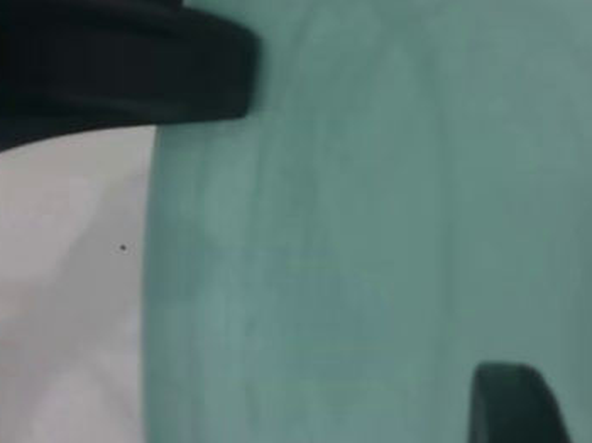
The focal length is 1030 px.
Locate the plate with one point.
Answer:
(472, 158)

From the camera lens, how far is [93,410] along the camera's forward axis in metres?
0.46

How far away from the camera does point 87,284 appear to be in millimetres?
486

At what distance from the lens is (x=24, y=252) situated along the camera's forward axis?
0.53 meters

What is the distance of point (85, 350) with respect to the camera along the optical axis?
0.47 metres

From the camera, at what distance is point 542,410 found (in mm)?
111

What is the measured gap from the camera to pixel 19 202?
545 mm

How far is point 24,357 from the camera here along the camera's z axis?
502 millimetres

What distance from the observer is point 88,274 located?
19.18 inches
